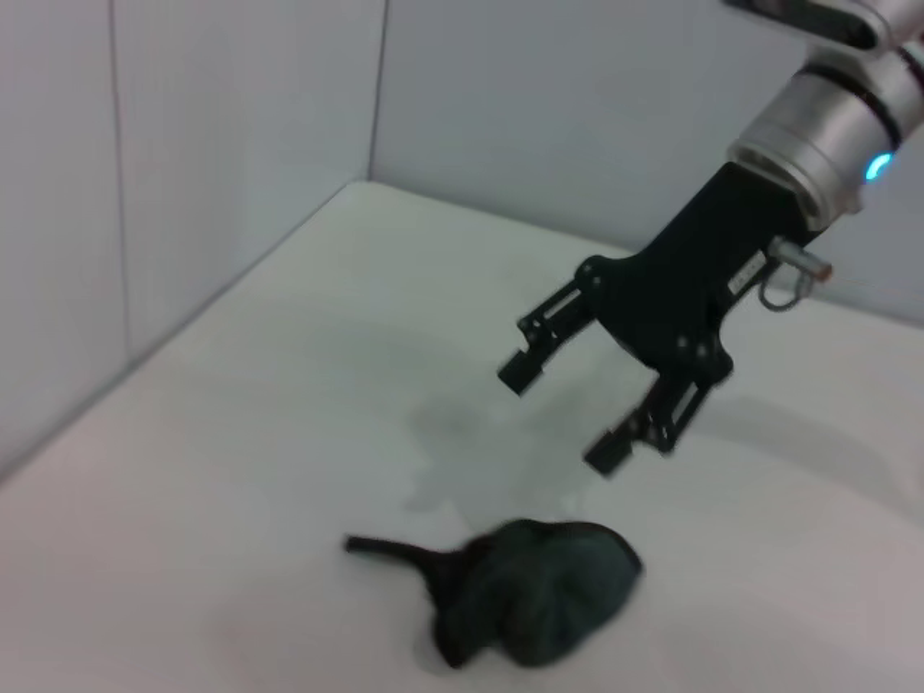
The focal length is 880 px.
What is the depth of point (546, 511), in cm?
53.0
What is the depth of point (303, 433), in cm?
55.3
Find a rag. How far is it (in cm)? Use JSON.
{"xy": [534, 592], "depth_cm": 42.8}
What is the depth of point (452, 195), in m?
0.88
